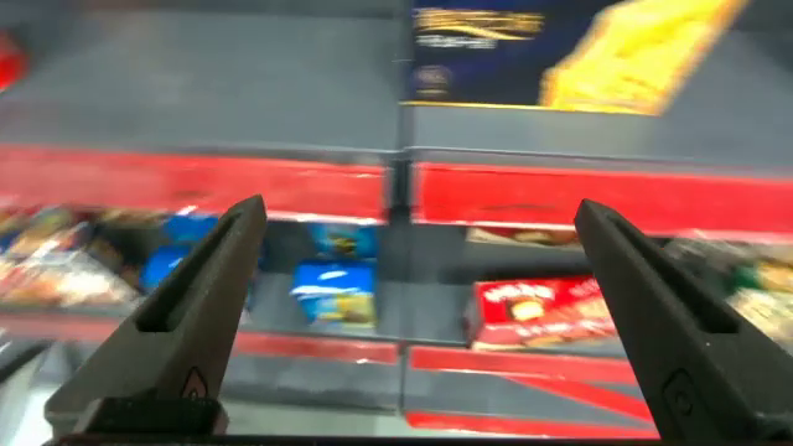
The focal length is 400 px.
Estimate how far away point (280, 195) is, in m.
0.235
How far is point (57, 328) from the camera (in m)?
0.558
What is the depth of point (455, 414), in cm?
78.5
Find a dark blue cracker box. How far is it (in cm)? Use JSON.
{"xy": [335, 284], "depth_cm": 46.0}
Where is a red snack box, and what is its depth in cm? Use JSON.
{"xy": [533, 311], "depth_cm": 45.7}
